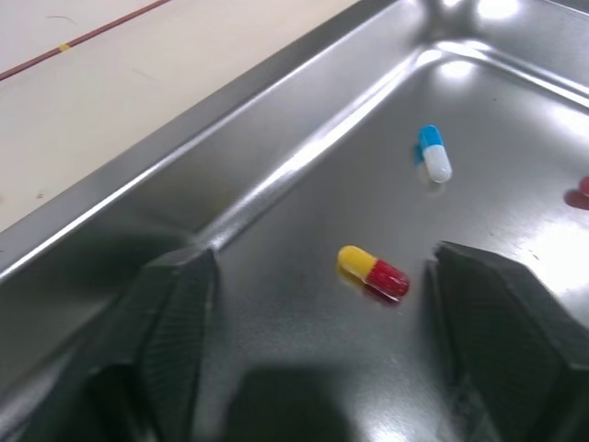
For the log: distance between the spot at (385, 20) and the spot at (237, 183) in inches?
3.5
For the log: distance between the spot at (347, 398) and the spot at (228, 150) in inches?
2.9
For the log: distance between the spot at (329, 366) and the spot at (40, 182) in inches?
4.2
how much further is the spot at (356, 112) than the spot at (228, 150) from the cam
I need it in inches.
1.1
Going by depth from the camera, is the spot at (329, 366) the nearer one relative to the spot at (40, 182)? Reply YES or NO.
YES
